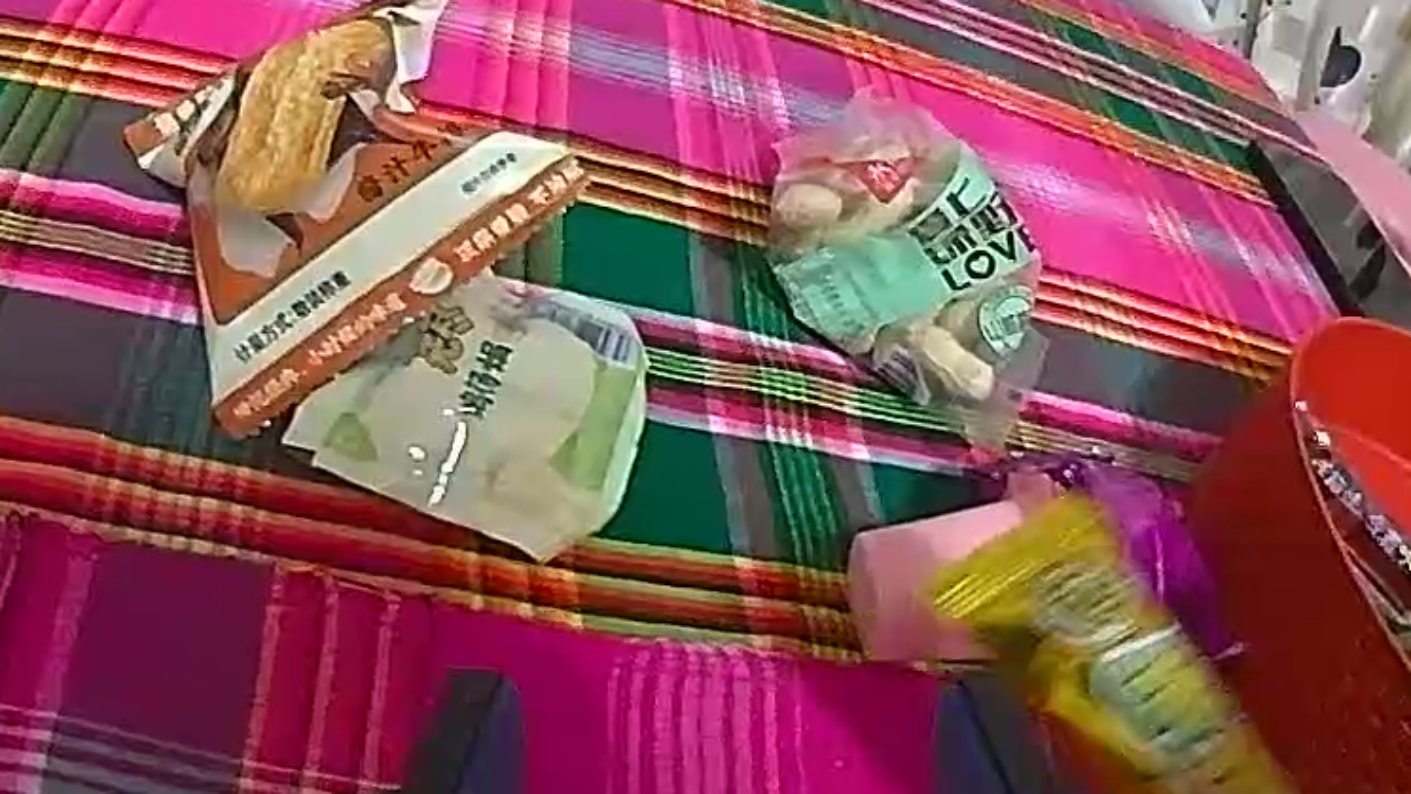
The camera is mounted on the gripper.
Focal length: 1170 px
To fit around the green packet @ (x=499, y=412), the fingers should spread 0.06 m.
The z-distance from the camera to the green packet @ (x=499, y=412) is 0.23 m.
